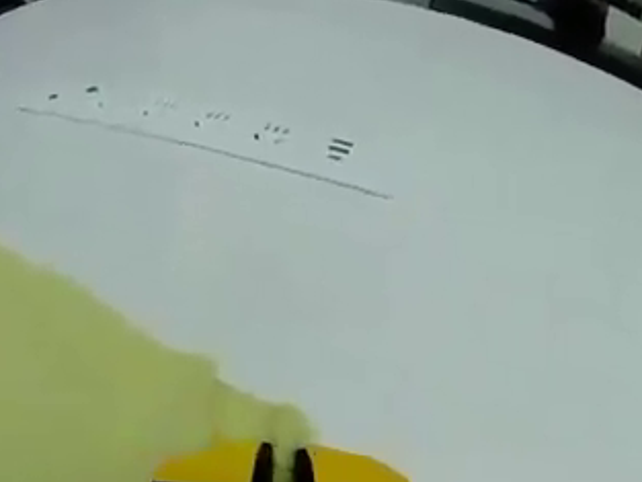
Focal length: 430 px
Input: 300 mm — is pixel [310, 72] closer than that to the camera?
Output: nope
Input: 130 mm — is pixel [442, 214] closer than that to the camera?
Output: nope
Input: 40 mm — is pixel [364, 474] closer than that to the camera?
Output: nope
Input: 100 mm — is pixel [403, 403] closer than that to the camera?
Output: nope
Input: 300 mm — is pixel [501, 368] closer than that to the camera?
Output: yep
